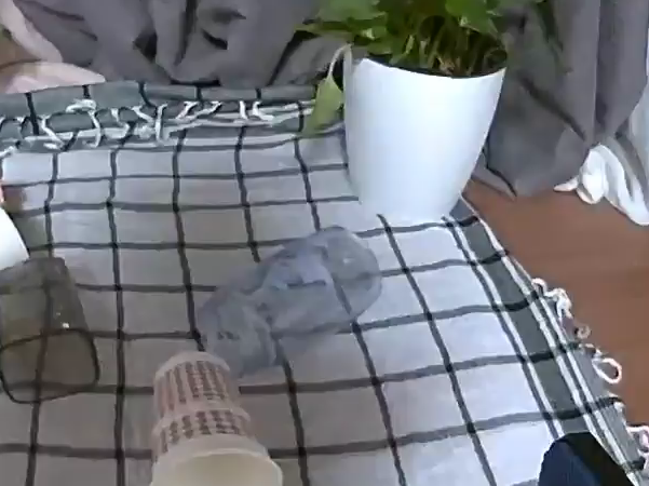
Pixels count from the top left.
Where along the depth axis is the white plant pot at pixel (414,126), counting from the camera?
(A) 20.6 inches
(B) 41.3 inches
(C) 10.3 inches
(A)
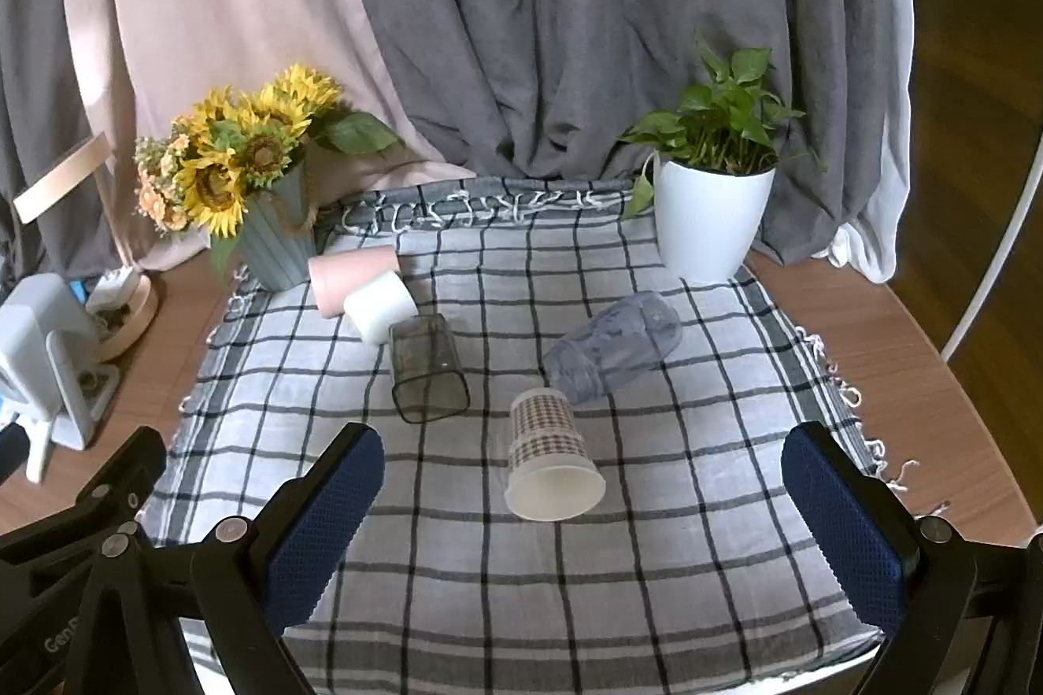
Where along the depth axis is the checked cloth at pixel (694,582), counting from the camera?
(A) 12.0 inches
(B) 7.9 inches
(A)
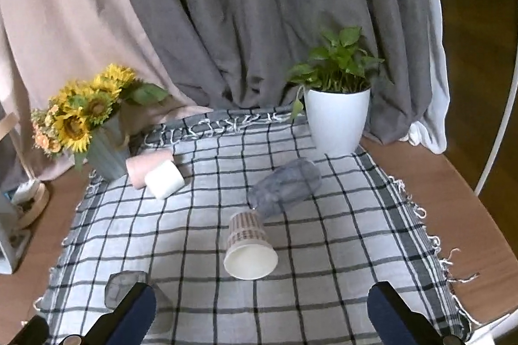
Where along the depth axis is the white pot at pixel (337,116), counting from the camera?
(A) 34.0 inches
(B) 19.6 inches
(B)
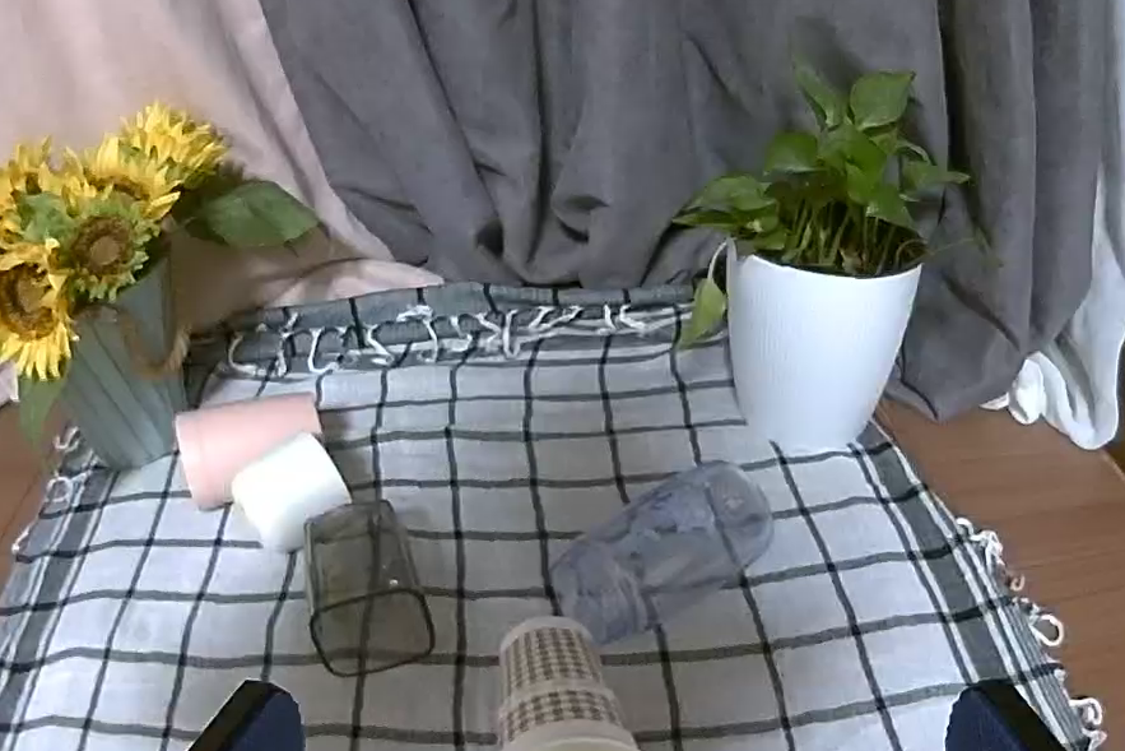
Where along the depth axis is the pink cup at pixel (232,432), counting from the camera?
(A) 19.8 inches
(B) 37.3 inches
(A)
